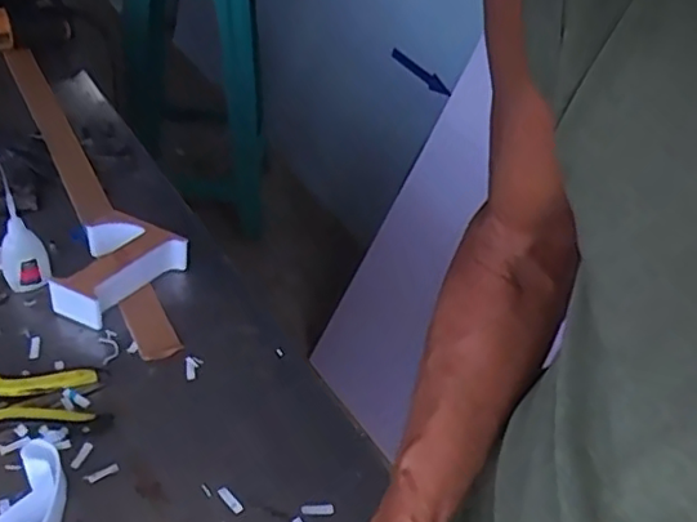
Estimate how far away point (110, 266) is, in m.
0.723
